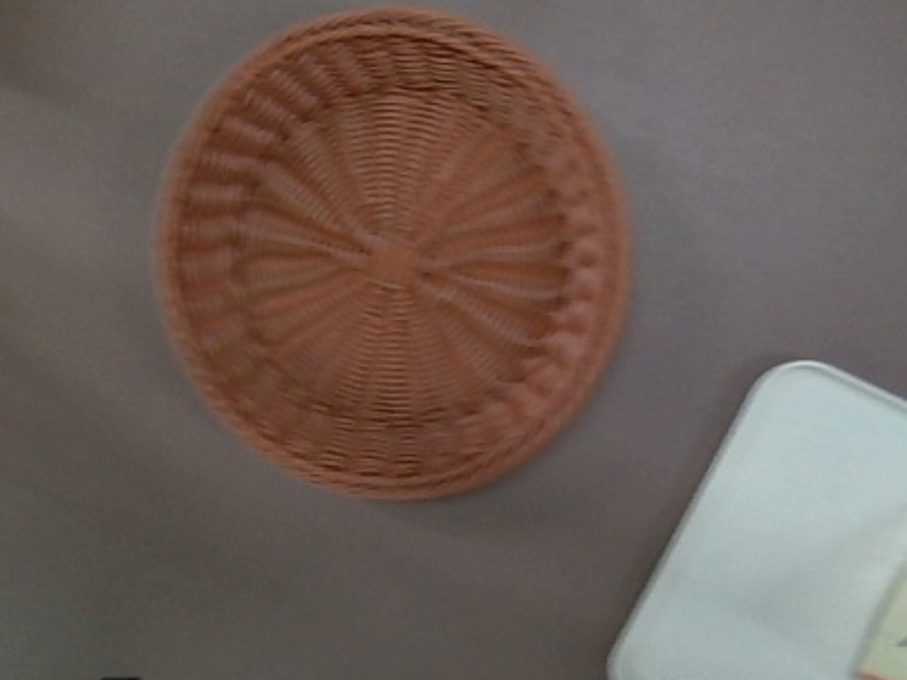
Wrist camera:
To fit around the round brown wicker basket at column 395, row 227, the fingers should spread 11 inches.
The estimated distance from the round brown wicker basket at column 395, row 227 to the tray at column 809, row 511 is 13 inches.
